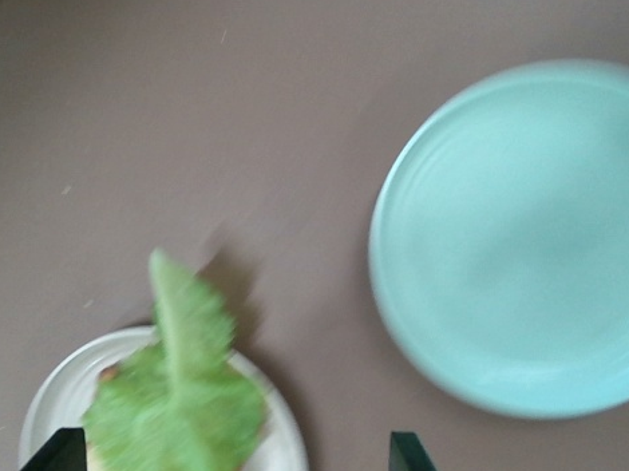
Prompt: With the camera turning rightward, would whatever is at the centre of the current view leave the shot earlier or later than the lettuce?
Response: later

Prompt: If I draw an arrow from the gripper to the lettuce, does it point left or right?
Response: left

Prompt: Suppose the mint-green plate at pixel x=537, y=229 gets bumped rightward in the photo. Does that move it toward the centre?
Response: no

